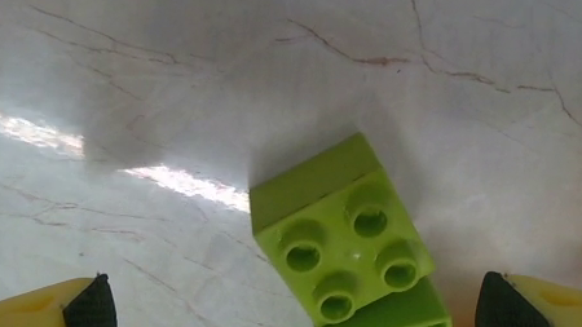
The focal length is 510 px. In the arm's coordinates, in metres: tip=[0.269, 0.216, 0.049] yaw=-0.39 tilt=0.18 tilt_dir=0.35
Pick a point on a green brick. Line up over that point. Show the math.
Green brick: at (335, 232)
Going straight down, the gripper lands at: (284, 251)
Error right in the picture: about 0.011 m
Error up in the picture: about 0.002 m
Picture right, in the arm's axes = (cos(yaw), sin(yaw)) = (cos(-0.39), sin(-0.39)) = (0.925, -0.380)
Picture up, in the arm's axes = (-sin(yaw), cos(yaw)) = (0.380, 0.925)
Move = error right * picture right + error up * picture up = 0.011 * (0.925, -0.380) + 0.002 * (0.380, 0.925) = (0.011, -0.002) m
Goal = tip + move = (0.269, 0.216) + (0.011, -0.002) = (0.280, 0.214) m
Length of the move = sqrt(0.011^2 + (-0.002)^2) = 0.011 m
Lined up before moving (within 0.02 m)? 0.011 < 0.02, so yes
